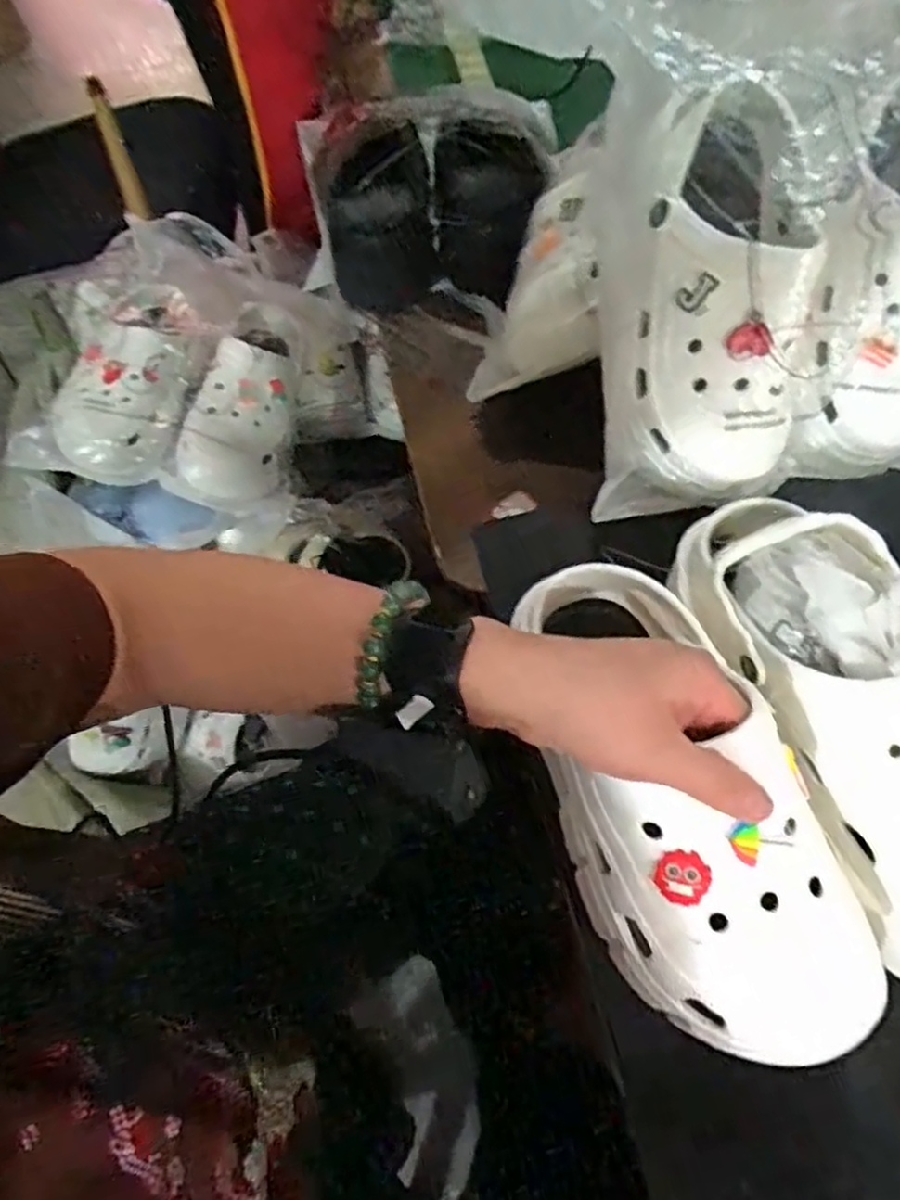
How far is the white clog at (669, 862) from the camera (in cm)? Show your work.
Endpoints: (568, 568), (796, 1069)
Actual span ~ 26.0 cm
Span in the image = sqrt((796 - 568)**2 + (1069 - 568)**2) = 550 px
Focal length ~ 720 px
Depth = focal length * actual span / span in the image = 720 * 26.0 / 550 = 34.0 cm
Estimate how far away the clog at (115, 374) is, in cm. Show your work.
Endpoints: (179, 292), (85, 479)
Actual span ~ 22.5 cm
Span in the image = sqrt((179 - 85)**2 + (479 - 292)**2) = 209 px
Depth = focal length * actual span / span in the image = 720 * 22.5 / 209 = 77.5 cm
